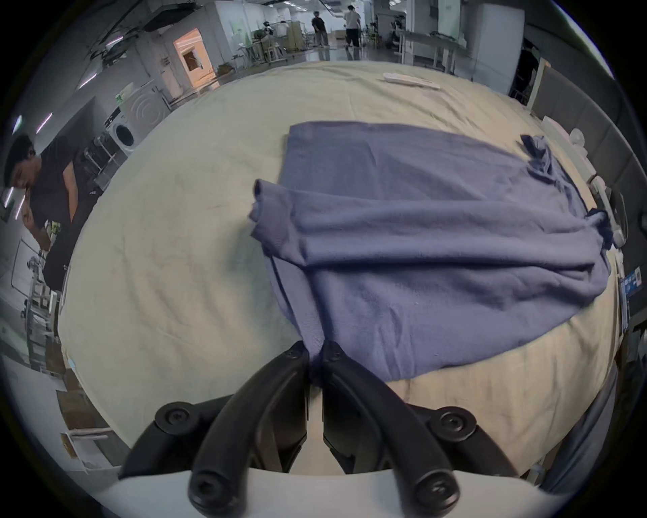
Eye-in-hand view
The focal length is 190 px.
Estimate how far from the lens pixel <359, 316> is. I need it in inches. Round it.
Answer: 5 inches
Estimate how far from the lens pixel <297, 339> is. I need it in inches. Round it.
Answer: 5 inches
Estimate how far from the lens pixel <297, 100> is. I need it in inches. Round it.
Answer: 11 inches
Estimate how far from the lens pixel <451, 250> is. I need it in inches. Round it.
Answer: 5 inches
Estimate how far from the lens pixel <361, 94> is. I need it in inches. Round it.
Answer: 11 inches
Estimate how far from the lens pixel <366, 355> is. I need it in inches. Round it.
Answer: 4 inches
